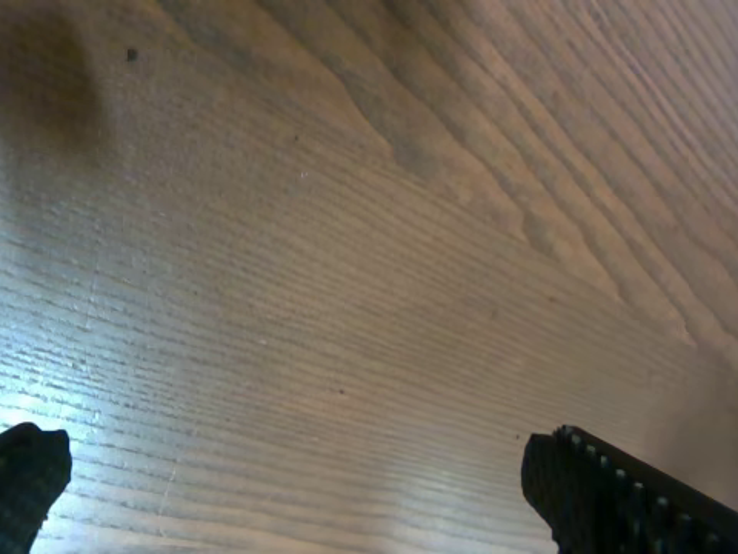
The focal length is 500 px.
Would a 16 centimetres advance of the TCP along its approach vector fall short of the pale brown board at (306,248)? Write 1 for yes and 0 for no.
0

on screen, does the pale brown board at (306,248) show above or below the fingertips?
above

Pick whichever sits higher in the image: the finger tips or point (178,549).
the finger tips

